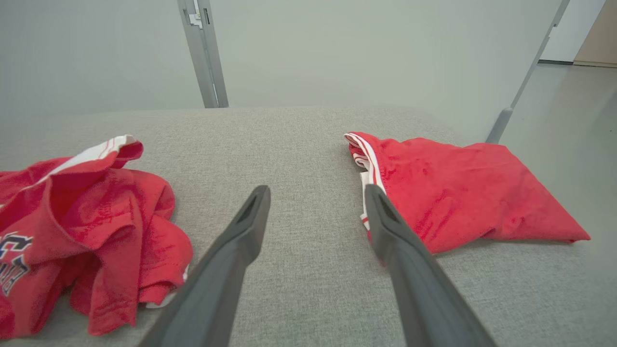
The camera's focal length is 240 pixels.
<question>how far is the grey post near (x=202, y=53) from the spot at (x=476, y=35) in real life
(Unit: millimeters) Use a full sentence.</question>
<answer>From the spot at (x=476, y=35) to the grey post near (x=202, y=53) it is 761 millimeters.</answer>
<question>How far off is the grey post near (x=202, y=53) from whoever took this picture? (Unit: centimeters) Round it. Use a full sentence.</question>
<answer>The grey post near (x=202, y=53) sits 64 centimeters from the camera.</answer>
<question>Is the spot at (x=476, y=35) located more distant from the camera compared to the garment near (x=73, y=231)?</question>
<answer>yes</answer>
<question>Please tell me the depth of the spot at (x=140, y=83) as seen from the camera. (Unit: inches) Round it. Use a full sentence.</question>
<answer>The camera sees the spot at (x=140, y=83) at a depth of 26 inches.</answer>
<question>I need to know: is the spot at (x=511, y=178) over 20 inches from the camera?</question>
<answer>no</answer>
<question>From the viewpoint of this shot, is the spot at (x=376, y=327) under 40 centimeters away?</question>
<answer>yes</answer>
